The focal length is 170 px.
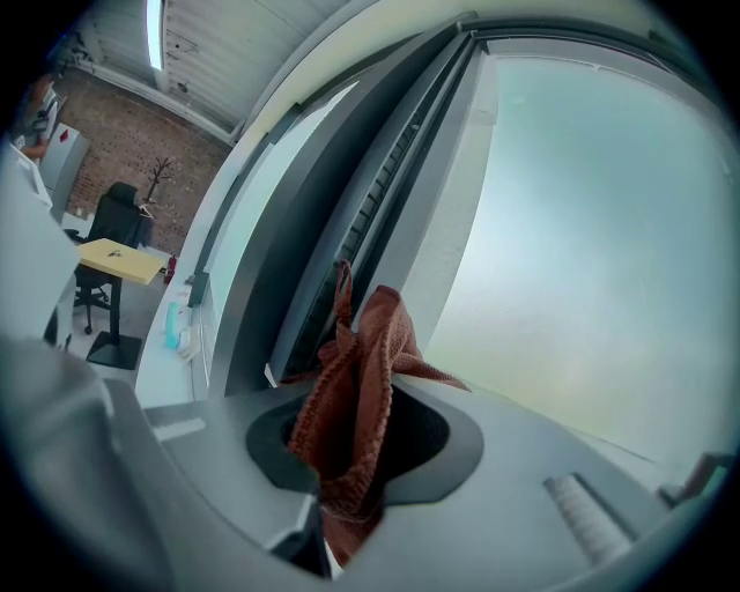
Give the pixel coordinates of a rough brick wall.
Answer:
(126, 126)

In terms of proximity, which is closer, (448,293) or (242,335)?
(242,335)

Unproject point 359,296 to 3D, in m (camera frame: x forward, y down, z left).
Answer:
(0.139, 0.006, 0.008)

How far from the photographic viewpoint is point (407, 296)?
172 millimetres

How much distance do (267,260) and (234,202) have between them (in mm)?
1735

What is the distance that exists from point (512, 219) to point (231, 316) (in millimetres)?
279

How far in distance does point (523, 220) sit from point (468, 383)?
153mm

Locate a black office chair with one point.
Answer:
(117, 220)

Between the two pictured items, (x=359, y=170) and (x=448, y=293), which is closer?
(x=359, y=170)

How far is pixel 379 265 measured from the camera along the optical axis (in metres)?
0.139

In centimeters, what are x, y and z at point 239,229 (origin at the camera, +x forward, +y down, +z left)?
(87.1, -35.3, 76.6)

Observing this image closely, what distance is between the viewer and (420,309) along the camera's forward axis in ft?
0.531

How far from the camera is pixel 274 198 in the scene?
0.152 meters

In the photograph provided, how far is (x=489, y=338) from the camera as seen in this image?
4.82 inches

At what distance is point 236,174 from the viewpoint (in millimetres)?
1749

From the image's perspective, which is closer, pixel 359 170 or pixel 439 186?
pixel 359 170

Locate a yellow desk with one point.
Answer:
(117,260)

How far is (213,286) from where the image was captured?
1.043 meters

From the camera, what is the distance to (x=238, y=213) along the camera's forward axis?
42.62 inches

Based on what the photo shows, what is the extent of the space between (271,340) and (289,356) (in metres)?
0.030
